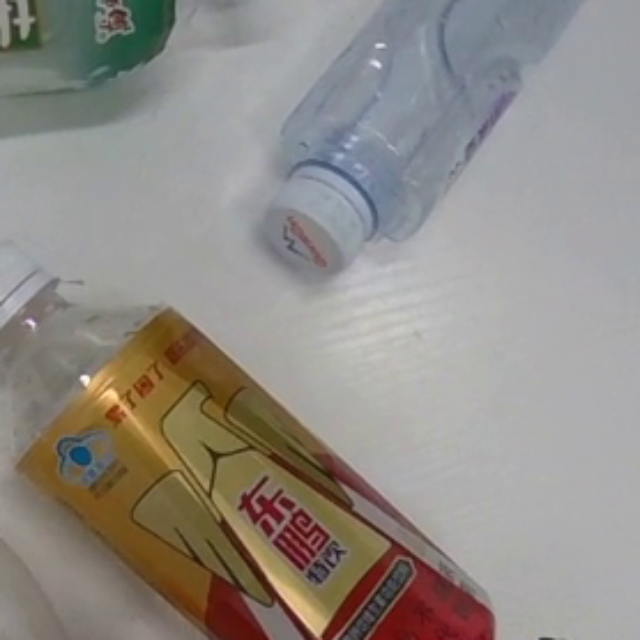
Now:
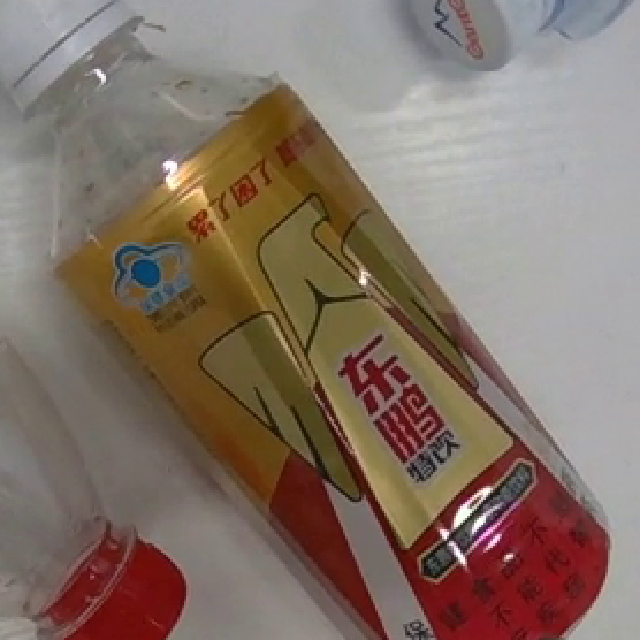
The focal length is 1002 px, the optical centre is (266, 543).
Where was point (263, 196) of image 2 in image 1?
[159, 388]
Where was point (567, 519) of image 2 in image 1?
[448, 600]
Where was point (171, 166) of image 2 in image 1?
[87, 377]
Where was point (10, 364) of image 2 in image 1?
out of view
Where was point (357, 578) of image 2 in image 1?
out of view
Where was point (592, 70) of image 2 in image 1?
[427, 259]
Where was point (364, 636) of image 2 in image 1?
out of view
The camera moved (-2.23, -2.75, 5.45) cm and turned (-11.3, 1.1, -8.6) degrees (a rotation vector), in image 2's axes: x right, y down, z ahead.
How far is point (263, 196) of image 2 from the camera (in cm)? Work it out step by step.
Same point in image 1: (159, 388)
Lens distortion: small
Corrected for the turn = (159, 388) rotated by (11.3, -1.1, 8.6) degrees = (174, 160)
Disparity in x = 174 − 263 = -89 px
Pixels from centre = 174 − 266 = -92 px
Depth = (focal length × move right − pixels from centre × move ahead) / disparity = (1002 × (-2.23) − (-92) × 5.45) / (-89) = (-2234.46 − (-501.4)) / (-89) = -1733.06 / (-89) = 19.5 cm
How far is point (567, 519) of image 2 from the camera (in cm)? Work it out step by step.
Same point in image 1: (448, 600)
Lens distortion: small
Corrected for the turn = (448, 600) rotated by (11.3, -1.1, 8.6) degrees = (433, 428)
Disparity in x = 433 − 567 = -134 px
Pixels from centre = 433 − 266 = 167 px
Depth = (focal length × move right − pixels from centre × move ahead) / disparity = (1002 × (-2.23) − 167 × 5.45) / (-134) = (-2234.46 − 910.15) / (-134) = -3144.61 / (-134) = 23.5 cm
